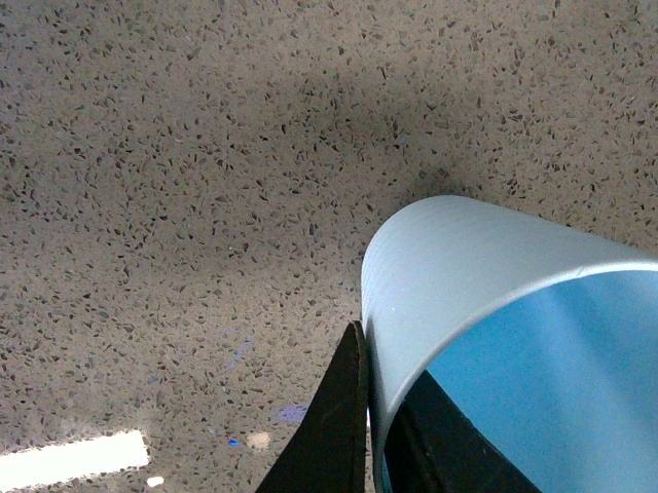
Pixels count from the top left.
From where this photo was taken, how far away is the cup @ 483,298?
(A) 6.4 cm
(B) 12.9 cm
A
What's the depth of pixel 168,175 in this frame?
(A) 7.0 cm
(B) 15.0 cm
B
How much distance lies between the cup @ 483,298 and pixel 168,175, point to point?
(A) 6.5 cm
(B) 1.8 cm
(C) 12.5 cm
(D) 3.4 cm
C
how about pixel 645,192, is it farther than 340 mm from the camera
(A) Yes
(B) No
B
